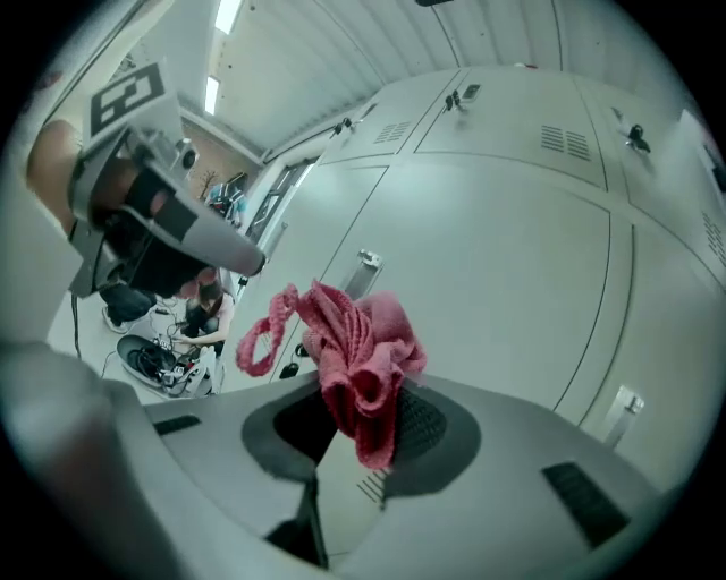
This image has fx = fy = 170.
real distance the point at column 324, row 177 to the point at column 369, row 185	15.9 cm
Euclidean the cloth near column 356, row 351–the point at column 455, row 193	19.3 cm
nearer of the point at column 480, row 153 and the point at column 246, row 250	The point at column 246, row 250
